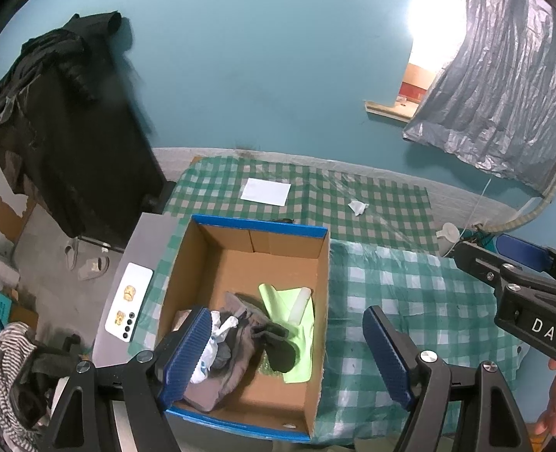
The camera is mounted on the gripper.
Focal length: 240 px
Q: The surface at (271, 184): how much farther than the surface at (470, 324)?
A: around 65.2 cm
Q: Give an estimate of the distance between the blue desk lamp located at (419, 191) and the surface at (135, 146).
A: blue desk lamp not found
Q: How far is the surface at (435, 119) located from the surface at (235, 97)?
A: around 75.5 cm
Q: What's the distance from my viewpoint to the checked cloth located at (403, 293)?
A: around 41.2 cm
